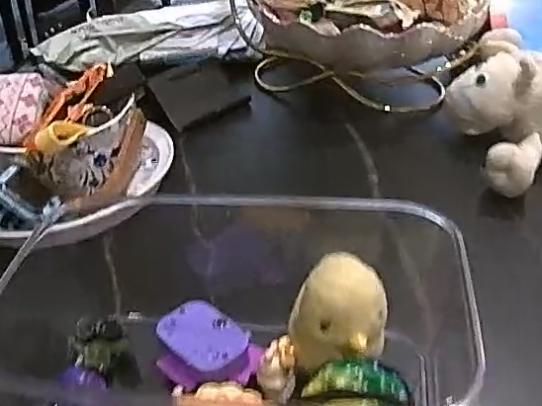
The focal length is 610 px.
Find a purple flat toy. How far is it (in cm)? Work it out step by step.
Pixel: (204, 343)
Edges: (162, 349), (251, 339)
Span in pixels = √((251 − 162)² + (349 − 339)²) = 90 px
Physical span ≈ 5.2 cm
Depth = focal length × physical span / span in pixels = 610 × 5.2 / 90 = 35.2 cm
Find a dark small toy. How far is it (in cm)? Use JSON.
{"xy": [100, 343], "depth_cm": 36.8}
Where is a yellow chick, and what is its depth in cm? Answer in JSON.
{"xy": [342, 308], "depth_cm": 28.8}
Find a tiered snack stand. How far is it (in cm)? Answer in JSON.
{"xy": [362, 22], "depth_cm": 56.3}
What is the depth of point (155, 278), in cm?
38.5
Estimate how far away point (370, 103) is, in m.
0.626
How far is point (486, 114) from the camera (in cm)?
52.0
